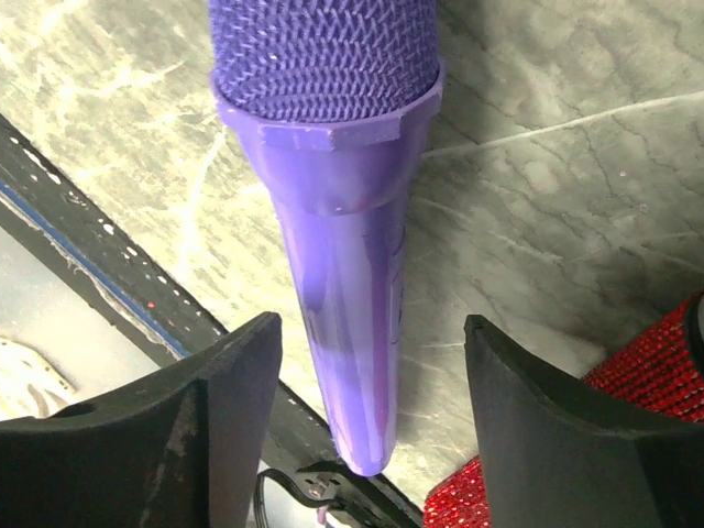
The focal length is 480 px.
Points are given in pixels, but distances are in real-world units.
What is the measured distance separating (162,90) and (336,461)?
248 mm

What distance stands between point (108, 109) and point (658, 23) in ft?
0.64

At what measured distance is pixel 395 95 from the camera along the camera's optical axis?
8.3 cm

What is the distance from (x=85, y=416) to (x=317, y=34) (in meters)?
0.07

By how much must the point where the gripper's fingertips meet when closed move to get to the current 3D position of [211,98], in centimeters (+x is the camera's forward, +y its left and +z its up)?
(1.6, 5.3, 7.4)

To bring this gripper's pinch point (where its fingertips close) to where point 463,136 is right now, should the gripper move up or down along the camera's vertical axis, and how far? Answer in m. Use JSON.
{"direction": "up", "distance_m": 0.052}

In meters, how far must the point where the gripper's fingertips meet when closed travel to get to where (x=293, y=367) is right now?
0.13

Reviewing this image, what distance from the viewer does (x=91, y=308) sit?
0.36 m

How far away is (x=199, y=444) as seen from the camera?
0.279ft

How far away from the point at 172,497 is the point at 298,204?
0.06 metres

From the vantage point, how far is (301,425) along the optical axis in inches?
12.24

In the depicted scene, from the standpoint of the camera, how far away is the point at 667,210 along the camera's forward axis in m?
0.11

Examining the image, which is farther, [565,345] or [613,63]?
[565,345]

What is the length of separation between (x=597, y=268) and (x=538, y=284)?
19 millimetres

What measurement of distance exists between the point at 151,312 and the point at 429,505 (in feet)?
0.68

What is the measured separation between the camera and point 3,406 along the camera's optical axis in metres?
0.92

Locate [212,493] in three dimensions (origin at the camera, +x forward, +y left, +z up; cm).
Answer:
(9.1, 2.6, -4.3)

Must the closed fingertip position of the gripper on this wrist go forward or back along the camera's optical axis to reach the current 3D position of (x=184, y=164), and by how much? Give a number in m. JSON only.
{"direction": "forward", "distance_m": 0.048}

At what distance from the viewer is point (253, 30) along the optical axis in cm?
8.2

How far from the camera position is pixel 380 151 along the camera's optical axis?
0.290 ft

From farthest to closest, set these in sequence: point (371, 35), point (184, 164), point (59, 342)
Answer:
1. point (59, 342)
2. point (184, 164)
3. point (371, 35)

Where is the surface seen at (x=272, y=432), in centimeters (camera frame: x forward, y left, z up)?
(34.1, 5.5, -11.9)

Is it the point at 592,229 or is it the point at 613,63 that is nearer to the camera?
the point at 613,63

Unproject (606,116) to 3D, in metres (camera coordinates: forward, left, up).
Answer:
(0.102, -0.057, 0.033)

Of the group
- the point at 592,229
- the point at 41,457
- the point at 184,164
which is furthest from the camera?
the point at 184,164

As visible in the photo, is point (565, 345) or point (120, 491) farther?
point (565, 345)

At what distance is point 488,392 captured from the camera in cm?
10.5
